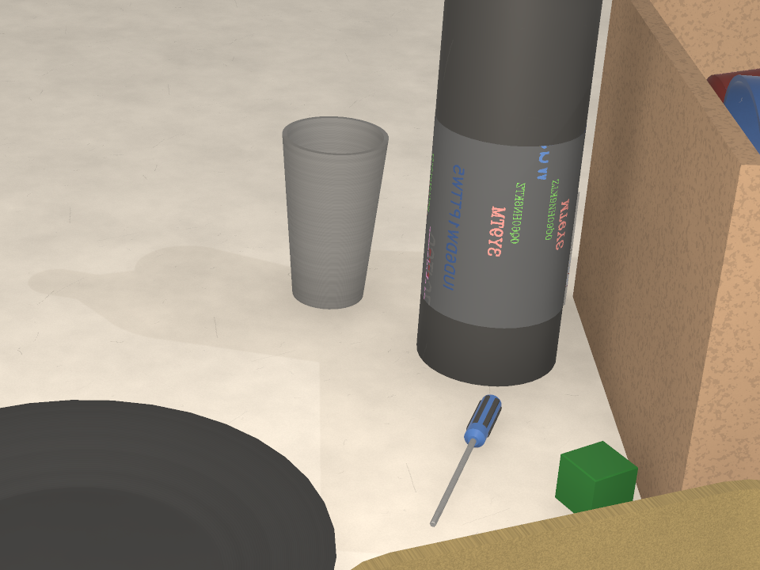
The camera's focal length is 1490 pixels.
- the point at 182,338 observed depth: 92.6 centimetres
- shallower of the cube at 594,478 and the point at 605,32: the cube at 594,478
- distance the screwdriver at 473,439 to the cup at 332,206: 19.0 centimetres
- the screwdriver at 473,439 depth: 82.7 centimetres
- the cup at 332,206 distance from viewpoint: 93.1 centimetres
